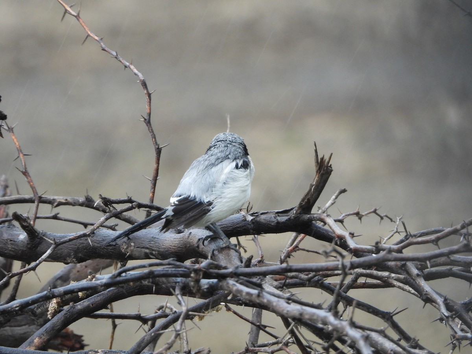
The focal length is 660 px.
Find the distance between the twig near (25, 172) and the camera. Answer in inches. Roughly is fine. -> 24
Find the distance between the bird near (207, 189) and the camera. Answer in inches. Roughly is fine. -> 26
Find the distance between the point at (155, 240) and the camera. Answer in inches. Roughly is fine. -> 24
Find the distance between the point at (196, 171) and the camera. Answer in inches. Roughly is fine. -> 27
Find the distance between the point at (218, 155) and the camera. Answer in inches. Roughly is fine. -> 27
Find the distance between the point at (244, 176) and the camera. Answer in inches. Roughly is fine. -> 26
